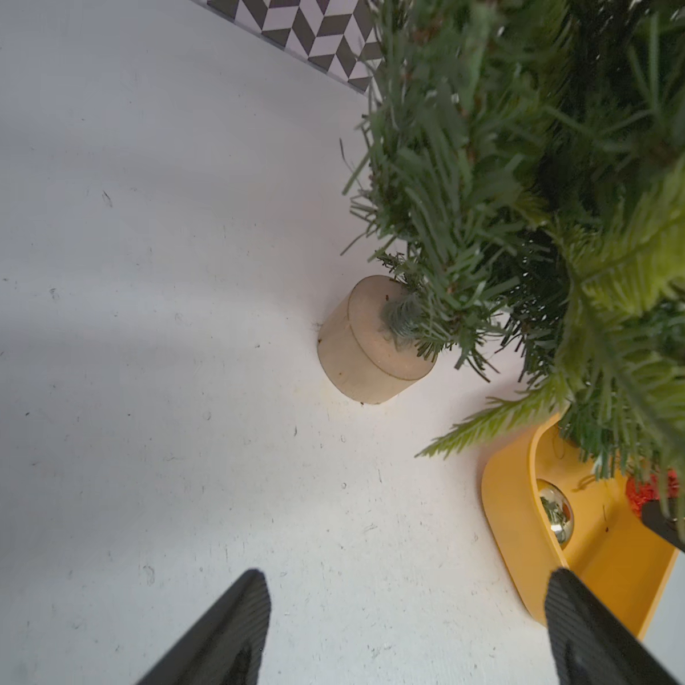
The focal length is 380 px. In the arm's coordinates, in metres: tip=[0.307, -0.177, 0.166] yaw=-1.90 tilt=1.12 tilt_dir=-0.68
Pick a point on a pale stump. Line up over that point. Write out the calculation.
Pale stump: at (366, 344)
Going straight down, the gripper lands at: (218, 593)
Error right in the picture ≈ 0.053 m
Error up in the picture ≈ 0.136 m
Picture right, in the arm's axes = (cos(yaw), sin(yaw)) = (cos(-1.90), sin(-1.90)) = (-0.323, -0.946)
Picture up, in the arm's axes = (-sin(yaw), cos(yaw)) = (0.946, -0.323)
Move = error right · picture right + error up · picture up = 0.053 · (-0.323, -0.946) + 0.136 · (0.946, -0.323) = (0.112, -0.094) m
Target = tip + move = (0.307, -0.177) + (0.112, -0.094) = (0.419, -0.271) m
Length of the move = √(0.112² + (-0.094)²) = 0.146 m
Lined up to begin with (within 0.02 m)? 0.146 ≥ 0.02, so no
